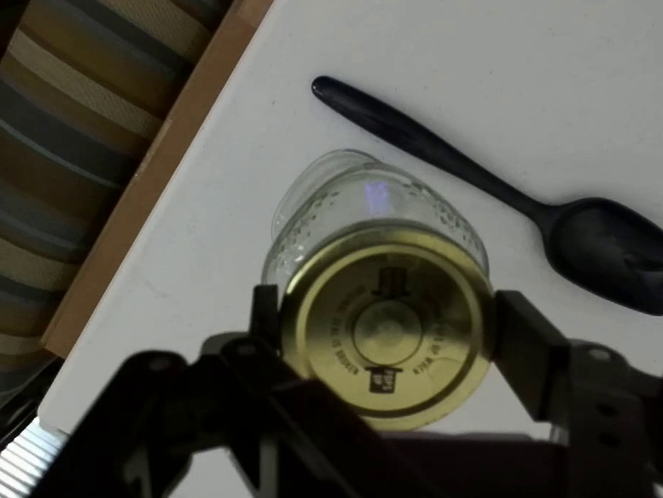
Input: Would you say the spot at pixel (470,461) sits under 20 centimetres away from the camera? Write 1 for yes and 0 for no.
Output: 1
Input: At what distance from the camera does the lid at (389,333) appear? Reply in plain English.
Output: Roughly 15.6 centimetres.
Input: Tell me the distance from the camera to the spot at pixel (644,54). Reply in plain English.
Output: Estimated at 32.5 centimetres.
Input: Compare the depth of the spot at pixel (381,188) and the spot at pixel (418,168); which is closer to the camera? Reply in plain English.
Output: The spot at pixel (381,188) is the nearer one.
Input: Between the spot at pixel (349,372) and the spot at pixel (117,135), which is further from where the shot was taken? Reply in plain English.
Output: Looks like the spot at pixel (117,135).
